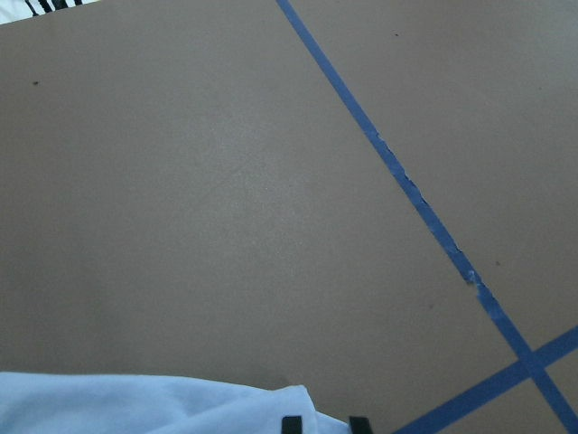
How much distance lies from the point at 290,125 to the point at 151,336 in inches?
6.85

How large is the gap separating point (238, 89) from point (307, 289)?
16.9 centimetres

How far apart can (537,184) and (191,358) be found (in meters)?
0.261

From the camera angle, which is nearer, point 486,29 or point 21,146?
point 21,146

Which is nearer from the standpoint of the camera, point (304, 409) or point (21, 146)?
point (304, 409)

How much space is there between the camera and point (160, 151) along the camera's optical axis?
29.4 centimetres

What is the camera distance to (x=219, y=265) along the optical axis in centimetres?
25.6

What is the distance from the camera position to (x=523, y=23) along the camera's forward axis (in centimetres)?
38.3

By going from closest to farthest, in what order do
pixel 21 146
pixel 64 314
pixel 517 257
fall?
1. pixel 64 314
2. pixel 517 257
3. pixel 21 146

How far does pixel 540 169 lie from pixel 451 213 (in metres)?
0.084

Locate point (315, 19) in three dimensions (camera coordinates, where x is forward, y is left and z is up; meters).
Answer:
(0.370, -0.023, 0.174)

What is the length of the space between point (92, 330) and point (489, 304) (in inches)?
9.16

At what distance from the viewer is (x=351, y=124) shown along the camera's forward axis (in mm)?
315

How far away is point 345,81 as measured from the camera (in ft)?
1.101

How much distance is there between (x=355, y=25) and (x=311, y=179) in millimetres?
169

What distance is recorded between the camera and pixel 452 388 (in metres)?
0.229

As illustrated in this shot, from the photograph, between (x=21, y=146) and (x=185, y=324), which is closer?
(x=185, y=324)

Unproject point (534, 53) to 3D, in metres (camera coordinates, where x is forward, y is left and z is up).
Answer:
(0.364, -0.214, 0.142)

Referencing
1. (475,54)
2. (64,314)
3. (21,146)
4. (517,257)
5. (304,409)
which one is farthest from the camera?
(475,54)

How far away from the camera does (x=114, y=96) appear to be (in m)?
0.315

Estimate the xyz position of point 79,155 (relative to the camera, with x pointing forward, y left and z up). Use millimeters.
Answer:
(288, 145, 41)

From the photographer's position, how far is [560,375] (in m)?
0.235

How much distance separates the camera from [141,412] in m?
0.214
